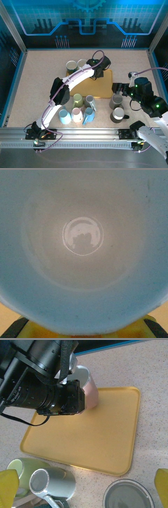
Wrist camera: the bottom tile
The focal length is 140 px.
Guess how far the pale mug near [87, 389] is from the lens. Roughly is fine. Use a full sentence.
The camera's distance to the pale mug near [87, 389] comes out to 362 millimetres.
Guess how far the yellow tray near [87, 437] is from the lens. Roughly is fine. Use a full sentence.
The camera's distance to the yellow tray near [87, 437] comes out to 408 millimetres.
Guess how far the spot at pixel [42, 472] is from the lens. Roughly is fine. Use a full sentence.
The camera's distance to the spot at pixel [42, 472] comes out to 297 millimetres.
Guess how far the spot at pixel [25, 459] is from the lens. Roughly is fine. Use a full sentence.
The camera's distance to the spot at pixel [25, 459] comes out to 347 millimetres.
Guess how far the spot at pixel [153, 443] is from the lens. Roughly is fine. Use a full sentence.
The camera's distance to the spot at pixel [153, 443] comes out to 334 millimetres.
Guess how far the spot at pixel [77, 355] is from the lens. Roughly is fine. Use a full sentence.
The camera's distance to the spot at pixel [77, 355] comes out to 634 millimetres.
